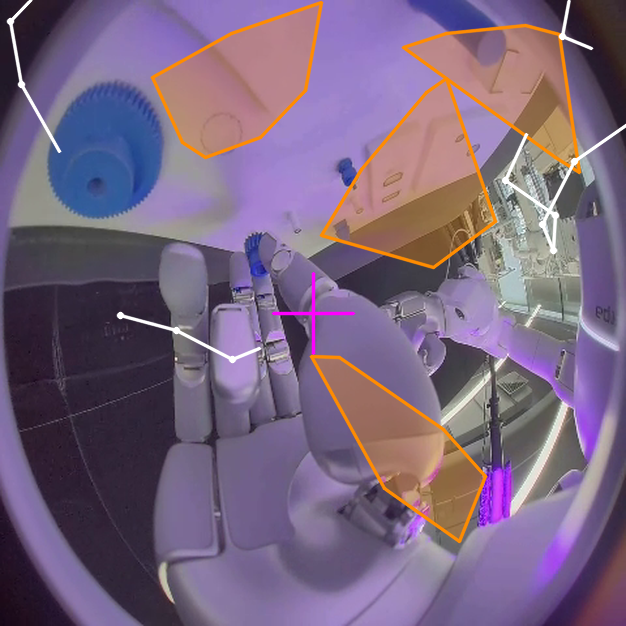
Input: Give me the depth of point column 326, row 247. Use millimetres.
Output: I'd say 315 mm.
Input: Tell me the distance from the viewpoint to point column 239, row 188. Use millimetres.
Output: Around 113 mm.
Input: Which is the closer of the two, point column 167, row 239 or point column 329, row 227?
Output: Looks like point column 167, row 239.
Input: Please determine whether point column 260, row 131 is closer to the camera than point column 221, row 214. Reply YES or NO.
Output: YES
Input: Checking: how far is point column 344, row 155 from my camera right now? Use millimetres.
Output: It's about 121 mm away.
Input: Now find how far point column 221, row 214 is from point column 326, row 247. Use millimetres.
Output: The distance is about 218 mm.
